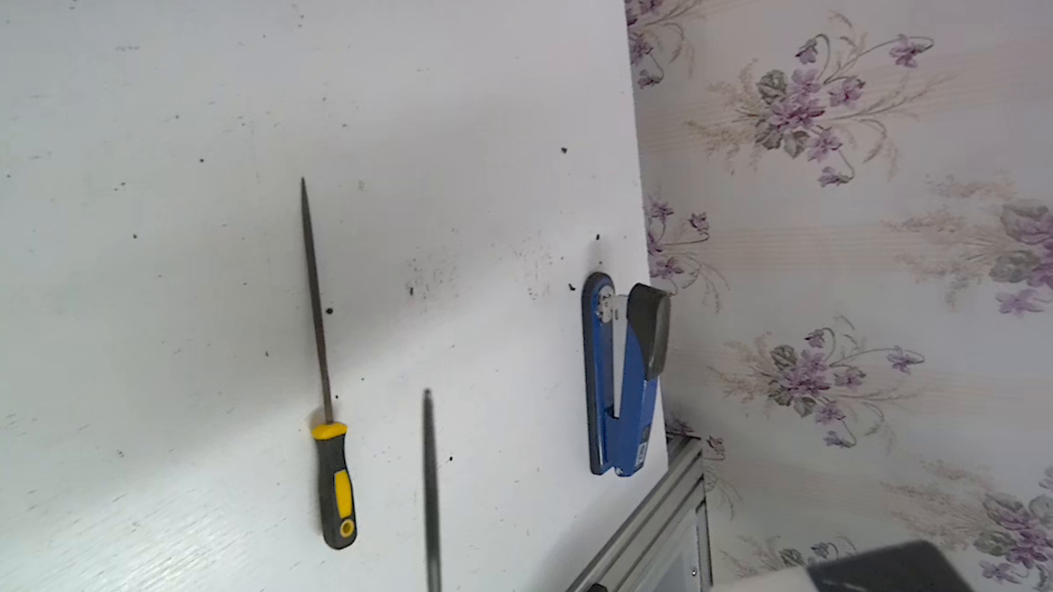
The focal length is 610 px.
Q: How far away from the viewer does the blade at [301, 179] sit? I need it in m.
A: Roughly 0.298 m from the viewpoint.
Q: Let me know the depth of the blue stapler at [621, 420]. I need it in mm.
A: Close to 494 mm.
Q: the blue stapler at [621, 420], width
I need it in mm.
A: It measures about 58 mm.
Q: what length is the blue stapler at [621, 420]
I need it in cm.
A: It's 13.8 cm long.
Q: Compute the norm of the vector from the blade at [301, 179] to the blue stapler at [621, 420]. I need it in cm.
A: I'd say 31.7 cm.
